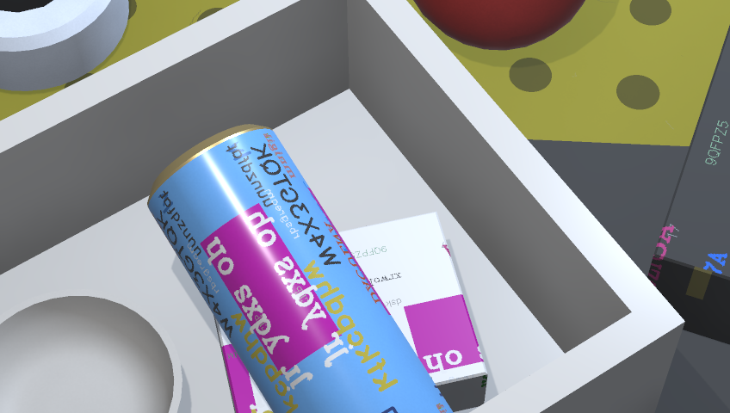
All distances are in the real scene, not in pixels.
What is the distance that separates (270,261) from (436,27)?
18.9 centimetres

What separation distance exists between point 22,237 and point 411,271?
0.495ft

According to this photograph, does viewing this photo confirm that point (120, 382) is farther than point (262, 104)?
No

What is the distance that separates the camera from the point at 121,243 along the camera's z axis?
645mm

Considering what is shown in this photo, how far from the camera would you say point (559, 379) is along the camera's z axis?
53.2 cm

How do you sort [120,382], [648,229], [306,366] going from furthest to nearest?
1. [648,229]
2. [120,382]
3. [306,366]

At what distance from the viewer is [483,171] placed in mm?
600

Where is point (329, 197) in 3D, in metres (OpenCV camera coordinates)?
(-0.014, -0.004, 0.656)

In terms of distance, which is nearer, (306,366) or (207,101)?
(306,366)

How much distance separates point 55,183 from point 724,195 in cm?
24.9

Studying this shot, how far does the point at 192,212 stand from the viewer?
0.566 meters

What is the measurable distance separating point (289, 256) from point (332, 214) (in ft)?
0.315

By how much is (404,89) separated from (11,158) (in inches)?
5.93

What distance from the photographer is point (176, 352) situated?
0.596 meters

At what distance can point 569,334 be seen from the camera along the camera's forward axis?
60.4cm

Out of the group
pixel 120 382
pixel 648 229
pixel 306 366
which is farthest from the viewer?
pixel 648 229

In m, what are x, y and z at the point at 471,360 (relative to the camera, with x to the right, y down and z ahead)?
(0.038, 0.055, 0.586)

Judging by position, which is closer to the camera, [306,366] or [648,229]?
[306,366]

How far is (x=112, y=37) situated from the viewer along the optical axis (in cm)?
69.0

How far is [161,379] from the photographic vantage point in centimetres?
60.0

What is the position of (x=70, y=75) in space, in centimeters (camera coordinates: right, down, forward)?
(-12.3, -5.5, 68.4)

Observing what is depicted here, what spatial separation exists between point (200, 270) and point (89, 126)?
7.5 centimetres

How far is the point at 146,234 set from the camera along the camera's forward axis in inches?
25.49
